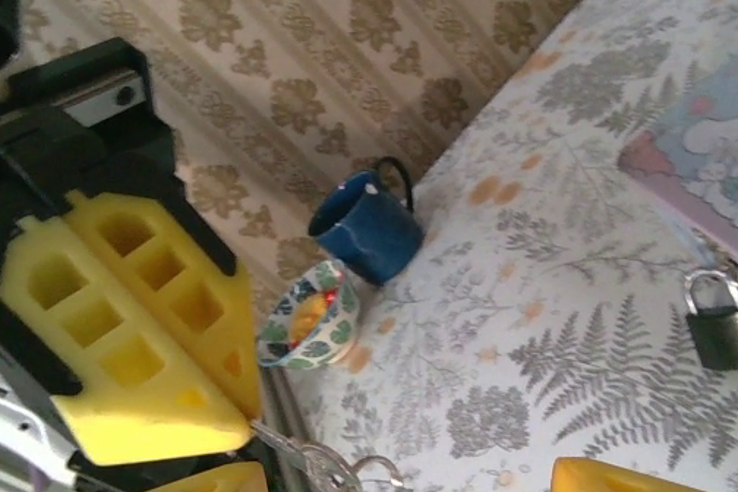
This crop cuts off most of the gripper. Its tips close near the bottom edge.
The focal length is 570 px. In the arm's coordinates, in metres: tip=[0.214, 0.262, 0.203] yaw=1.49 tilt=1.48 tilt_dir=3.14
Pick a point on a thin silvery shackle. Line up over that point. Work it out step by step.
Thin silvery shackle: at (688, 289)
Spot straight below the gripper: below the picture
Error right in the picture ≈ 0.055 m
Error up in the picture ≈ 0.162 m
Picture right, in the arm's axes = (cos(yaw), sin(yaw)) = (cos(1.49), sin(1.49)) = (0.081, 0.997)
Picture up, in the arm's axes = (-sin(yaw), cos(yaw)) = (-0.997, 0.081)
Move = error right * picture right + error up * picture up = 0.055 * (0.081, 0.997) + 0.162 * (-0.997, 0.081) = (-0.157, 0.068) m
Target = tip + move = (0.214, 0.262) + (-0.157, 0.068) = (0.057, 0.330) m
Length of the move = sqrt((-0.157)^2 + 0.068^2) = 0.171 m
Lined up before the move (within 0.02 m)? 0.171 >= 0.02, so no
